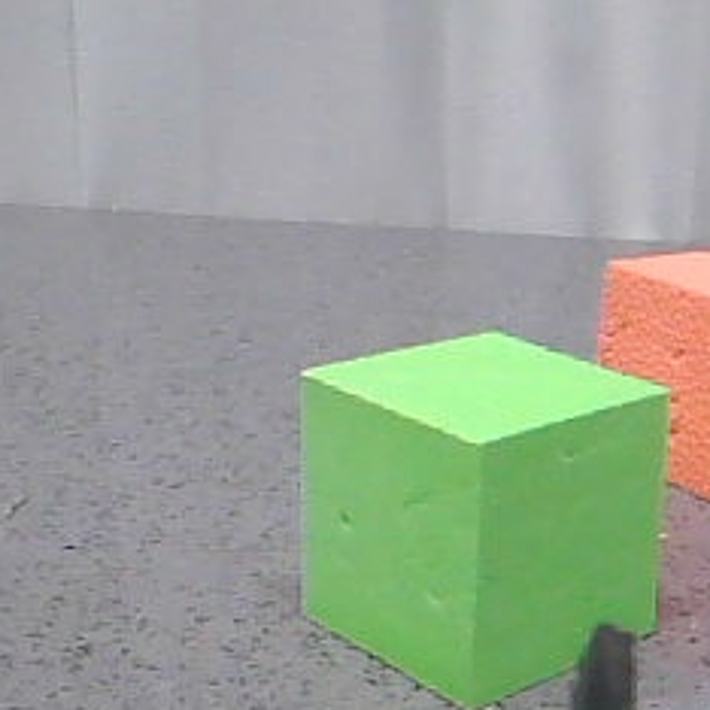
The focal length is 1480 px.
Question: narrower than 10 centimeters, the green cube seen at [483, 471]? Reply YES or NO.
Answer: YES

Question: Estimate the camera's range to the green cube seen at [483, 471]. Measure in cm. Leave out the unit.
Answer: 29.7

